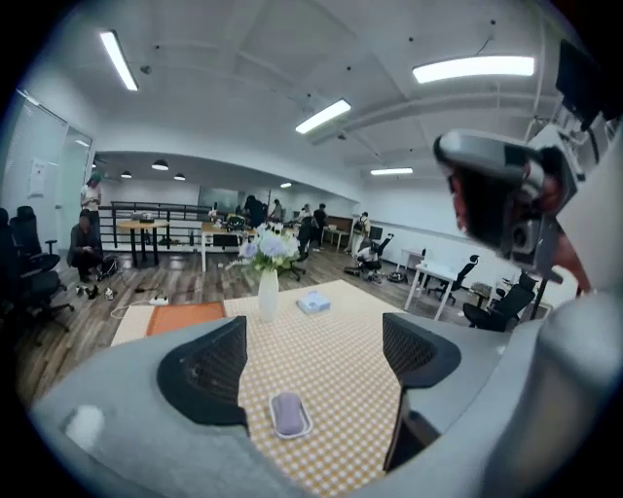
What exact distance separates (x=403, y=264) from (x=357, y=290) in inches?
202.72

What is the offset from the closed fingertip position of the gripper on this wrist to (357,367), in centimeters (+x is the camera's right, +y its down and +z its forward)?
(12.7, 32.9, 26.5)

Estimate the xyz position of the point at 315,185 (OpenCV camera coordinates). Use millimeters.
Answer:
(38, -1939, 4511)

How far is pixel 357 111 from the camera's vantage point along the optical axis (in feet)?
7.866

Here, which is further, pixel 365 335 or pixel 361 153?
pixel 361 153

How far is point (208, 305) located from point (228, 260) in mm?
2922

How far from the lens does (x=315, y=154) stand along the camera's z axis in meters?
4.157

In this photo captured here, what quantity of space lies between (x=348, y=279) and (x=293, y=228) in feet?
7.449

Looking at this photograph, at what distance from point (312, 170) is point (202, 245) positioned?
12.056 feet

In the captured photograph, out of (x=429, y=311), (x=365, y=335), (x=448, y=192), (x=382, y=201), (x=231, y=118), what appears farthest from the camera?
(x=382, y=201)

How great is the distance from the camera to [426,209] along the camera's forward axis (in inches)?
163.38

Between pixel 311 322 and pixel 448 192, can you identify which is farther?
pixel 448 192

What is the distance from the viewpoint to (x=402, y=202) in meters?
4.765

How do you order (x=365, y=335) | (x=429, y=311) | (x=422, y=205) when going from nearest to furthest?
(x=365, y=335)
(x=429, y=311)
(x=422, y=205)

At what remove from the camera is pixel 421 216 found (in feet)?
14.203

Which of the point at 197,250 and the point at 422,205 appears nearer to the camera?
the point at 197,250

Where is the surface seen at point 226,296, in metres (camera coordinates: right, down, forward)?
(-1.186, 0.681, 1.747)

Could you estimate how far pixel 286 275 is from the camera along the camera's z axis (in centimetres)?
285.7

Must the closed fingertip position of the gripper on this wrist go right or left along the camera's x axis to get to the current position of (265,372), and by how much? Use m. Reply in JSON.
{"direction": "left", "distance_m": 0.144}

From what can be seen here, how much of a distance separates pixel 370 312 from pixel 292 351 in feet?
1.523

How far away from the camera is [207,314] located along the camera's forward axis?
397 millimetres

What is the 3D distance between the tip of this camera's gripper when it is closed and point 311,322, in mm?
546

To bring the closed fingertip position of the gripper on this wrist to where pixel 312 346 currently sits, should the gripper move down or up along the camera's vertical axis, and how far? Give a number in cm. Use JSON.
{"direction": "down", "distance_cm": 29.5}

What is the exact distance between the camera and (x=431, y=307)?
235.6 centimetres

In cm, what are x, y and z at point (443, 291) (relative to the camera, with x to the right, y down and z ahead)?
(313.2, 111.6, 282.4)

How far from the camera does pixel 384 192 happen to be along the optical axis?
17.102 ft

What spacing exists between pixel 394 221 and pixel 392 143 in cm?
280.2
